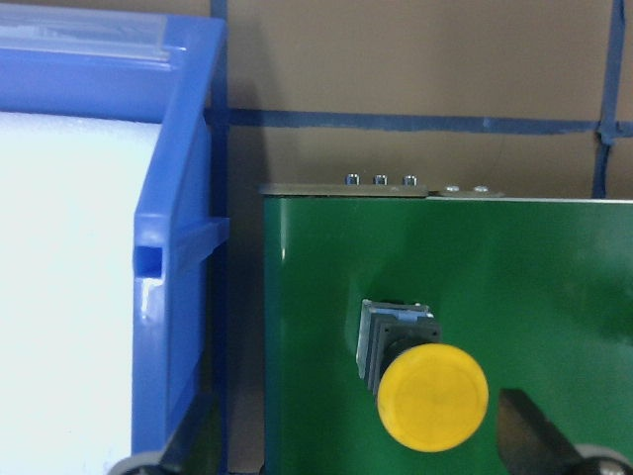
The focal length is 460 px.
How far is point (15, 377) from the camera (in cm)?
27.2
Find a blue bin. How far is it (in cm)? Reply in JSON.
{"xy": [84, 63], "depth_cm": 21.0}
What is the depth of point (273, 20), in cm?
27.4
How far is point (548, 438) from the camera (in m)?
0.111
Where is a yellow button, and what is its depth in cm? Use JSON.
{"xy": [433, 386], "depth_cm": 16.8}
